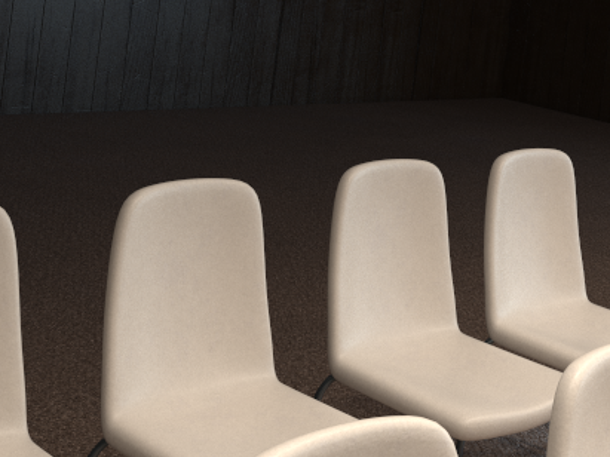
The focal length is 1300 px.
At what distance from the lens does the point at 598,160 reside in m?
8.84

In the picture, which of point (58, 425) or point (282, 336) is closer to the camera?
point (58, 425)

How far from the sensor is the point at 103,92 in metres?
8.75

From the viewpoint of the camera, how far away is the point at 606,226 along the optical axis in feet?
22.8

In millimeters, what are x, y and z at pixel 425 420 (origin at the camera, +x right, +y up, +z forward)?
(152, -231, 1711)

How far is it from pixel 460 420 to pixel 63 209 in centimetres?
364

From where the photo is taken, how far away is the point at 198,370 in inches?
115

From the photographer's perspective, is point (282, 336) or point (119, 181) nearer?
point (282, 336)

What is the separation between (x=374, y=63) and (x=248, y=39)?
1.31 metres

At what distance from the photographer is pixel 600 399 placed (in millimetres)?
2015

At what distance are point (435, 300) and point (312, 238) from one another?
2743mm

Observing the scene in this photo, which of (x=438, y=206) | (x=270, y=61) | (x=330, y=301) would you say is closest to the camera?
(x=330, y=301)

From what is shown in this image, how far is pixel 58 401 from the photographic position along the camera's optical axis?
4087mm

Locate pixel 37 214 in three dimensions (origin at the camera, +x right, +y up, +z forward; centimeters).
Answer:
(-117, 8, 610)

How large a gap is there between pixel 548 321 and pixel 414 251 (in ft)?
1.67

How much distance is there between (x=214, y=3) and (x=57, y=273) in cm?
424

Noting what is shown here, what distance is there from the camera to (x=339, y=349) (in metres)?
3.17

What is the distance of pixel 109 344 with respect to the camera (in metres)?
2.73

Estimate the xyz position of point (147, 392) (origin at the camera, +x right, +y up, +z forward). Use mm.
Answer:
(-307, -312, 2820)

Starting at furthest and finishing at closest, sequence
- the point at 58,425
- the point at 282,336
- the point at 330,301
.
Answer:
the point at 282,336 → the point at 58,425 → the point at 330,301

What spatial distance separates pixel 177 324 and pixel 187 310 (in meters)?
0.04

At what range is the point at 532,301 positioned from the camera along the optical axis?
3.68 m

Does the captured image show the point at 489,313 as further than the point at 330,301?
Yes
